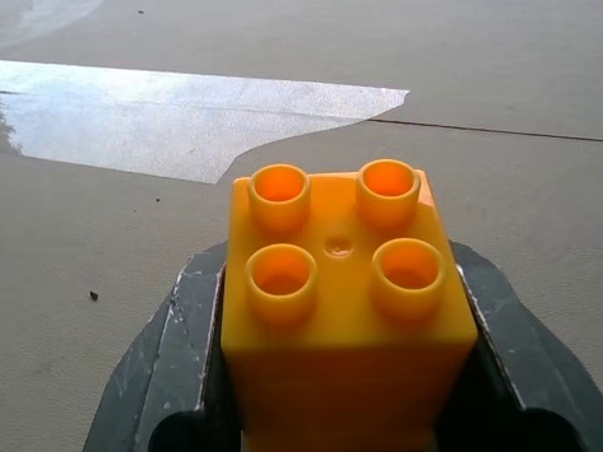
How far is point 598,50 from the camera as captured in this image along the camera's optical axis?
7.99 inches

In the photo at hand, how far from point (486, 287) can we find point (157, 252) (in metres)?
0.086

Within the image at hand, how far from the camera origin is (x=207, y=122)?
0.601ft

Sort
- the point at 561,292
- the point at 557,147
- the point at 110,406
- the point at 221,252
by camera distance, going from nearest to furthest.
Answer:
the point at 110,406 → the point at 221,252 → the point at 561,292 → the point at 557,147

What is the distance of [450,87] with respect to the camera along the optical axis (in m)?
0.190

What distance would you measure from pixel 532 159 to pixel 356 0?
5.86 inches

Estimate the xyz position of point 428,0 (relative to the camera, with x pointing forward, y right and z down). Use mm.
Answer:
(251, 63, -113)

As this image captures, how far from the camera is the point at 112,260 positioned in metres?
0.130

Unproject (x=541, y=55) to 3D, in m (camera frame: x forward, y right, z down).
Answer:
(0.204, 0.096, -0.069)

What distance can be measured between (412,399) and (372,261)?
0.075 ft

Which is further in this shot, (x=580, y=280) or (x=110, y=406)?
(x=580, y=280)

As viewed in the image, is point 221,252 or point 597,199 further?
point 597,199

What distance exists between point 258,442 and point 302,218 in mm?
37

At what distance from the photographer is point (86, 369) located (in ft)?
0.342

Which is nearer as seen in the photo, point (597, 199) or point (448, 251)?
point (448, 251)

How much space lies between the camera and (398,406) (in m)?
0.076

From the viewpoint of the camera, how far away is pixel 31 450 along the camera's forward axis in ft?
0.303

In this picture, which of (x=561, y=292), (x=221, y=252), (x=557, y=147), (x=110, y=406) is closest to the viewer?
(x=110, y=406)

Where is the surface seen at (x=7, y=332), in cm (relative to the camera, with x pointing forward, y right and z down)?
(11.4, -6.9, 2.5)

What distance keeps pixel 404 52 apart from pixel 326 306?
173 millimetres

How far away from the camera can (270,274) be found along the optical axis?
0.070 metres

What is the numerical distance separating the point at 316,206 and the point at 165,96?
0.461 feet

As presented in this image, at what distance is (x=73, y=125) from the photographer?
0.621 feet
